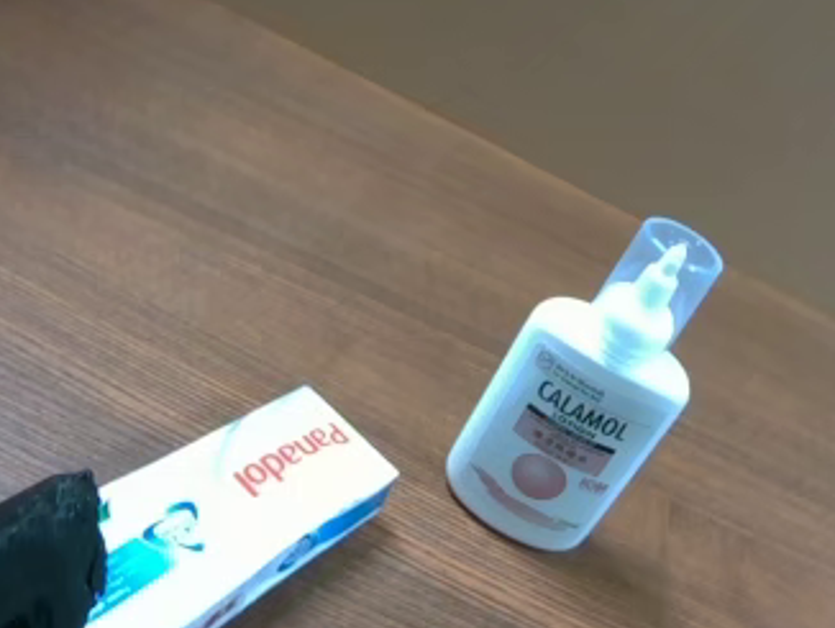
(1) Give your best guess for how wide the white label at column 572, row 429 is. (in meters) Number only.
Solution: 0.050
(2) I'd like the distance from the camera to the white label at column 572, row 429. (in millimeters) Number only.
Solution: 292
